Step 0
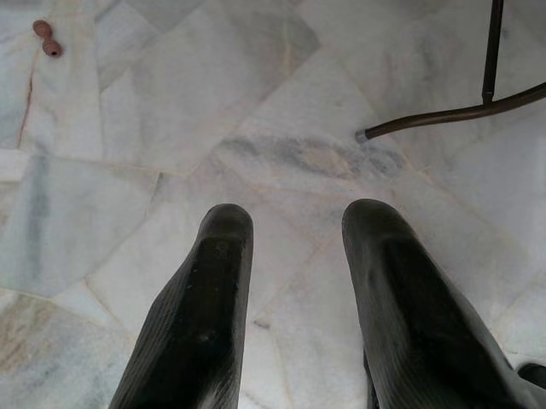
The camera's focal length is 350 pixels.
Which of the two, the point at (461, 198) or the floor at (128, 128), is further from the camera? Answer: The floor at (128, 128).
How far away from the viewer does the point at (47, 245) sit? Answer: 70.2 centimetres.
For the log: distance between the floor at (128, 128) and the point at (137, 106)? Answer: 5.6 centimetres.
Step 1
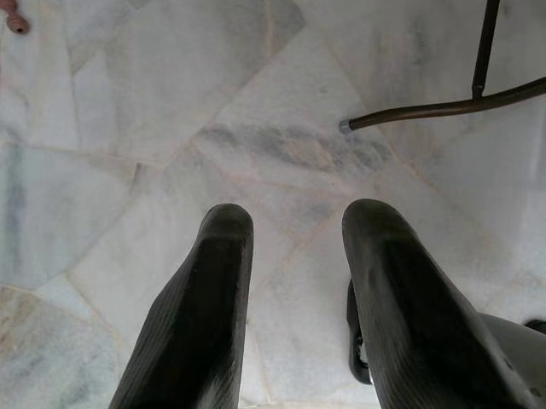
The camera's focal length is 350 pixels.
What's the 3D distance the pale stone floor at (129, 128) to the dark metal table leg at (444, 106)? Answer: 58.4 centimetres.
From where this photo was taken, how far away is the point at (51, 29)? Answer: 79.5 centimetres.
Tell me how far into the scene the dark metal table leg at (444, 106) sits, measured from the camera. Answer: 51.2 centimetres.
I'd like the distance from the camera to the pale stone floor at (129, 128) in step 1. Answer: 71.3 centimetres.
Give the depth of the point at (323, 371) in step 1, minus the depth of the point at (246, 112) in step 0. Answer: -13.0 centimetres.
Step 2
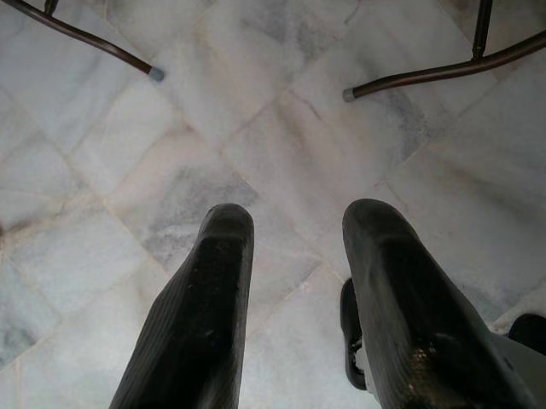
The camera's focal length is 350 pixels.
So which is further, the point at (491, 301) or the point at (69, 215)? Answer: The point at (69, 215).
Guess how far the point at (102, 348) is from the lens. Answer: 68.2 centimetres.
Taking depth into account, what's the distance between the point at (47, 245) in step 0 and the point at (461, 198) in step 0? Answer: 81.5 centimetres.
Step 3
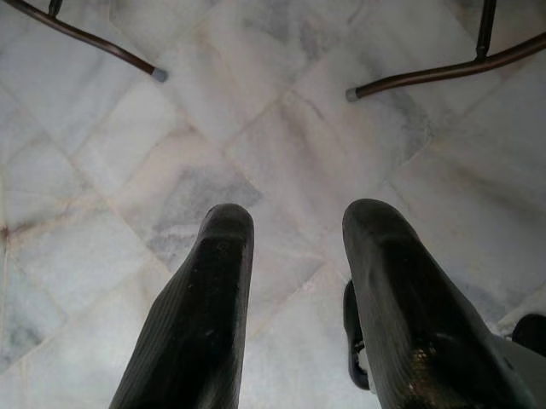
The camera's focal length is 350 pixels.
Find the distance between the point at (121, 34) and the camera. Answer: 77.0 centimetres.
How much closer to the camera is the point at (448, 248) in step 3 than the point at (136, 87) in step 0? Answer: 17.1 centimetres.
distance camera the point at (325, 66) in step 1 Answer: 67.8 centimetres.
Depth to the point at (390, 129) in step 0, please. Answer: 63.6 centimetres.
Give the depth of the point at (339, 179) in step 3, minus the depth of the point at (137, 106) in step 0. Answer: -11.2 centimetres.
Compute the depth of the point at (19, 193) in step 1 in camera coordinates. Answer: 71.7 centimetres.
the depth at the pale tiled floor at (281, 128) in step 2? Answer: 69.5 centimetres.
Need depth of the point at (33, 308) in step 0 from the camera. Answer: 67.1 centimetres.
